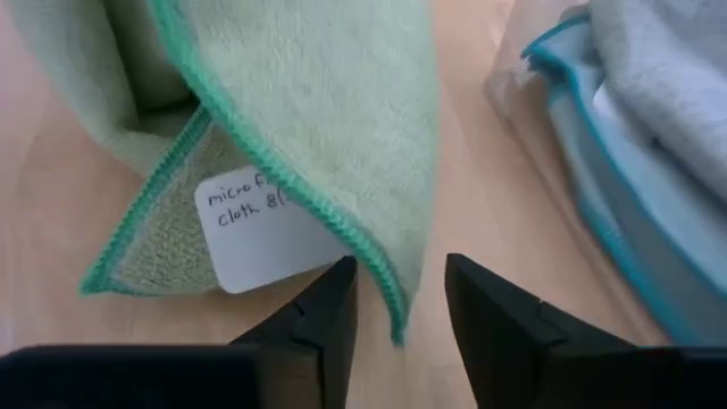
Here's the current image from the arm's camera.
If an object sitting exactly at the photo's centre swapped places with the light blue cloth at (652, 214), which way would that object move, right or left?
right
Which half of the photo should I crop off to keep the light blue cloth at (652, 214), right or left?
left
